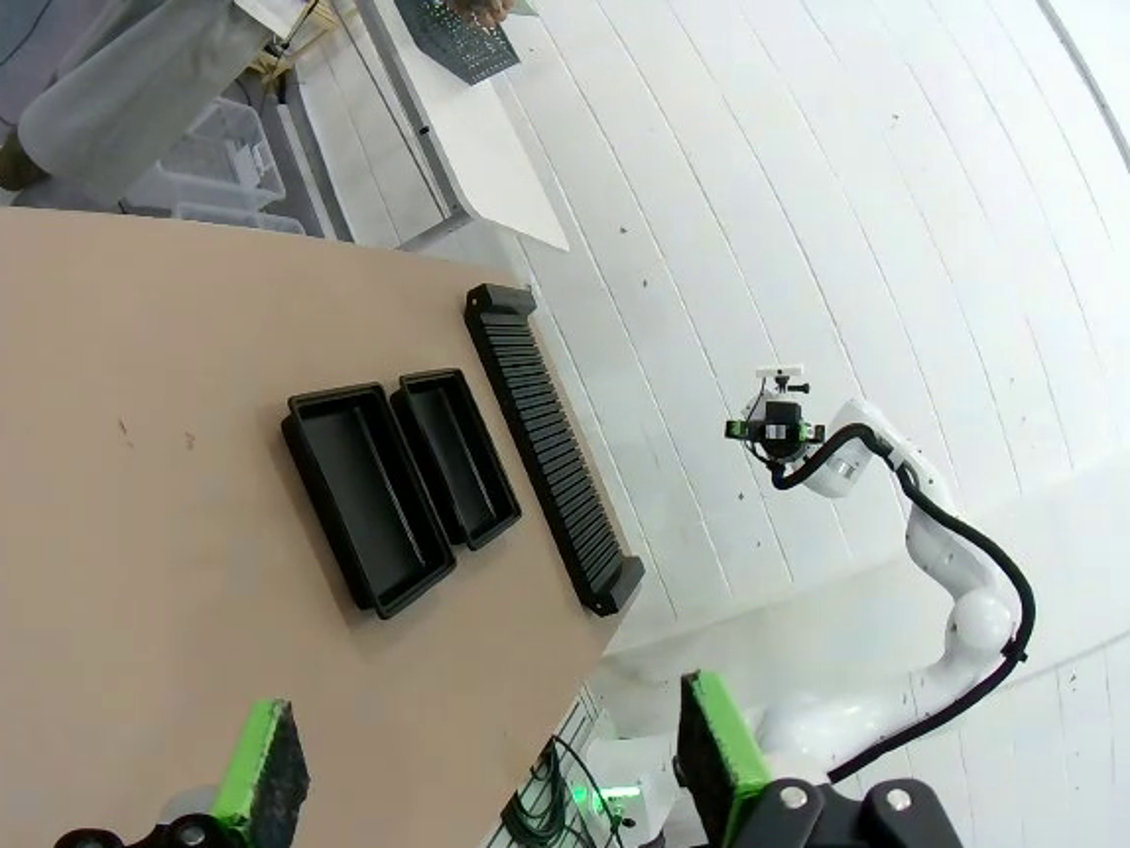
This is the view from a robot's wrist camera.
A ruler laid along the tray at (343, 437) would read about 19.0 centimeters.
